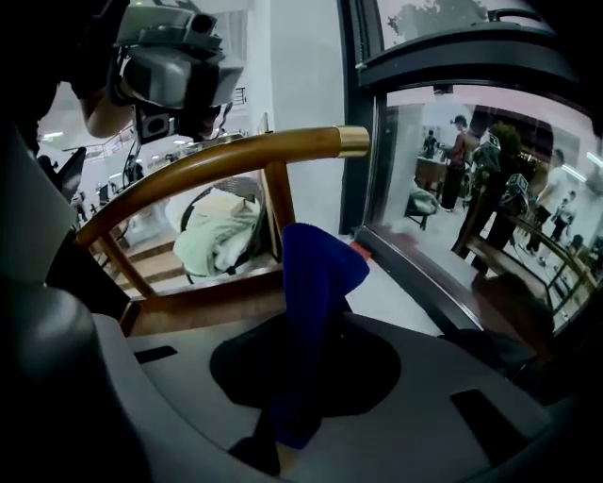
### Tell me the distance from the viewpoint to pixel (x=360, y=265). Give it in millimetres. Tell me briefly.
The distance from the camera to pixel (x=360, y=265) is 116 mm.

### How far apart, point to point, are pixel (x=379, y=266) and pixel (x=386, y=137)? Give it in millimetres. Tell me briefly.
Between pixel (x=379, y=266) and pixel (x=386, y=137), the distance is 536 mm.

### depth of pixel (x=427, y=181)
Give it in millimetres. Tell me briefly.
Pixel (x=427, y=181) is at a depth of 2349 mm.

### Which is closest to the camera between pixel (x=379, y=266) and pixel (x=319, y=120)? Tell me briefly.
Checking pixel (x=379, y=266) against pixel (x=319, y=120), the one with less depth is pixel (x=319, y=120).

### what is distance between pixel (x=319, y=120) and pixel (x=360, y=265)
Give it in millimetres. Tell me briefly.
Pixel (x=319, y=120) and pixel (x=360, y=265) sit about 493 mm from each other.

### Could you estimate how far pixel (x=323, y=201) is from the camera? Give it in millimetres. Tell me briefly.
From the lens, pixel (x=323, y=201) is about 570 mm away.

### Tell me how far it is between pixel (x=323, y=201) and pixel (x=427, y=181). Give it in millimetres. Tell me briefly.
The direct distance between pixel (x=323, y=201) and pixel (x=427, y=181) works out to 3221 mm.

